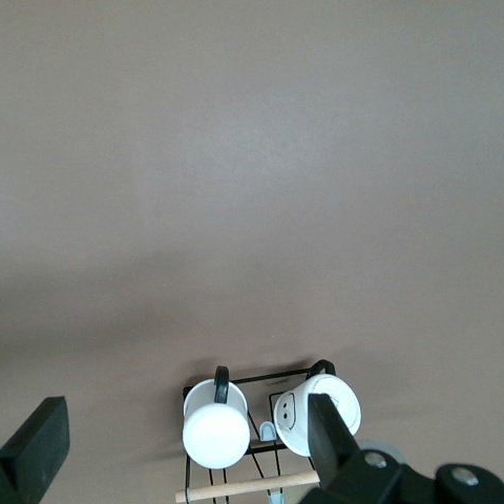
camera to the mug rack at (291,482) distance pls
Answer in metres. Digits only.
0.517
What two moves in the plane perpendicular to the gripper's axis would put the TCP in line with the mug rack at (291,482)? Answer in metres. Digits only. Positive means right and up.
+0.111, -0.273
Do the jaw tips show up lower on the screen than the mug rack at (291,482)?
no
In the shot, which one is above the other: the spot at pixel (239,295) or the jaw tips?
the spot at pixel (239,295)
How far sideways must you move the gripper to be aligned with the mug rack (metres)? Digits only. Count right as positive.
+0.111
